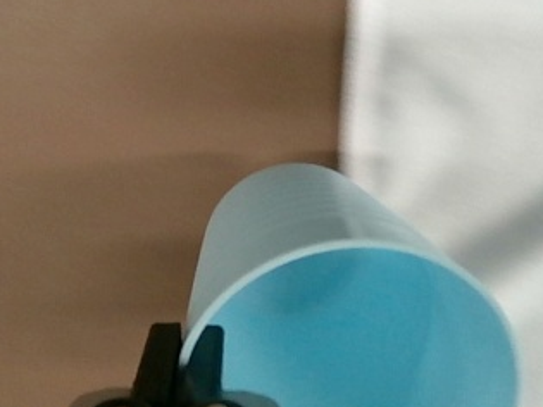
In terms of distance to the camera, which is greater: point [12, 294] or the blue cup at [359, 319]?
Point [12, 294]
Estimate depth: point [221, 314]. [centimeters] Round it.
21 cm
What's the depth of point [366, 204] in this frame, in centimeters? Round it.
19 cm
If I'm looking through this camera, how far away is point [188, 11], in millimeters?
230 mm
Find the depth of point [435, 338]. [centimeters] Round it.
19 cm
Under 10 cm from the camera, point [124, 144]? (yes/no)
No
